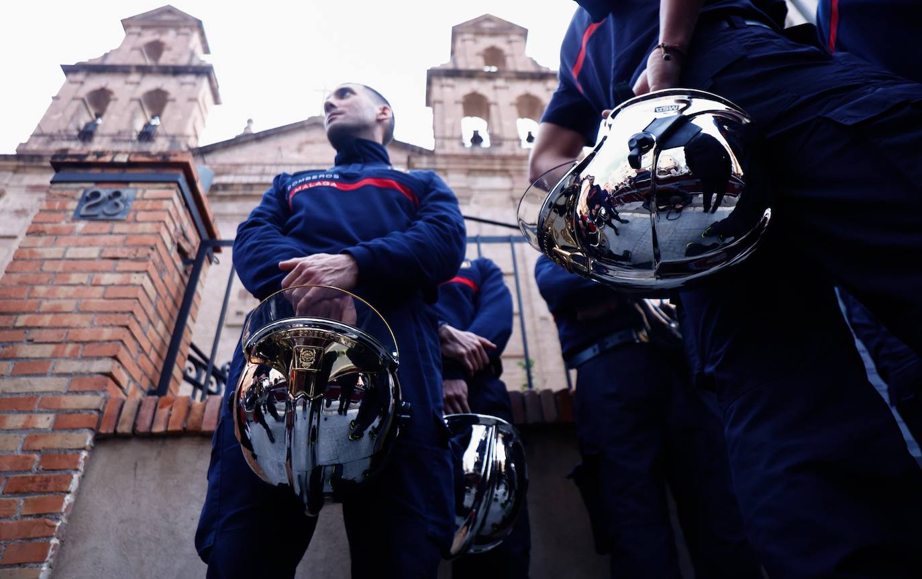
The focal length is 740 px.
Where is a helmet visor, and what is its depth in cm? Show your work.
Position in the image: (319, 316)
Opposite edges: (251, 312), (387, 323)
Size in pixels = sqrt((387 - 251)**2 + (323 - 312)**2) = 136 px
Real size ~ 19.6 cm
Distance = focal length * real size / size in pixels = 740 * 19.6 / 136 = 106.6 cm
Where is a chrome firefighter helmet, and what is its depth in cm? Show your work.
Position in the image: (653, 196)
Opposite edges: (531, 244), (747, 157)
Size in pixels = sqrt((747 - 531)**2 + (244 - 157)**2) = 233 px
Real size ~ 30.0 cm
Distance = focal length * real size / size in pixels = 740 * 30.0 / 233 = 95.3 cm
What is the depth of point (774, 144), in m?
0.966
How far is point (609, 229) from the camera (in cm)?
95.6
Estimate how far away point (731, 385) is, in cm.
102.1
